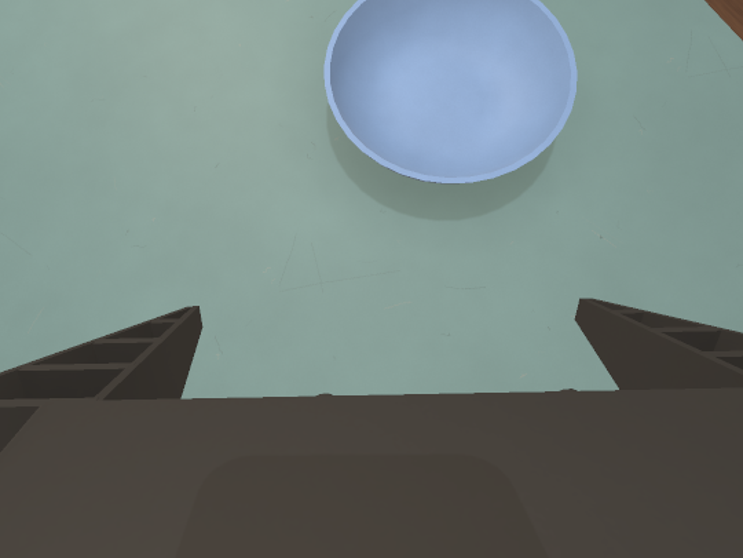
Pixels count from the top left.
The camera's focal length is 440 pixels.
In the wrist camera image, what side-to-side and up-down translation aligns the tool tip with the bowl at [450, 76]? In cm, please. Tell me briefly.

5.4 cm right and 5.8 cm up should do it.

Am I supposed to move up or down in my camera frame to point at the spot at pixel [80, 145]? Tell me briefly.

In the picture, up.

Tell me the horizontal and vertical moves to align the end effector with the spot at pixel [589, 113]. In cm, please. Tell me briefly.

Shift 13.0 cm right and 3.9 cm up.

how much do we shift the wrist sideways to center the fingers on the spot at pixel [80, 145]
In cm, please. Tell me briefly.

16.2 cm left, more or less.

Would the bowl at [450, 76] remain out ahead of the end effector after it moves 31 cm forward? Reply YES or NO.

NO.

